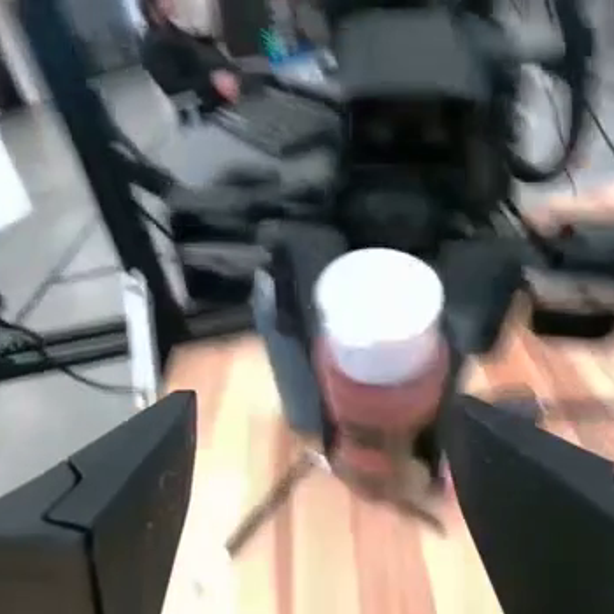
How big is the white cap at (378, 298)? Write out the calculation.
Real span ≈ 3.3 cm
Edges: (378, 249), (378, 385)
Span in the image = 385 − 249 = 136 px
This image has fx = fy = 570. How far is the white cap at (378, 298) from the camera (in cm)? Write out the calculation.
Distance = focal length × real span ÷ span in the image = 570 × 3.3 ÷ 136 = 13.8 cm
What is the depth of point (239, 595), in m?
0.391
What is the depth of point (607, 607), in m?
0.062
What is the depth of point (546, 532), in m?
0.072
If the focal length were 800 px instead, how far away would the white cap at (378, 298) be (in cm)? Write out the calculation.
Distance = focal length × real span ÷ span in the image = 800 × 3.3 ÷ 136 = 19.4 cm
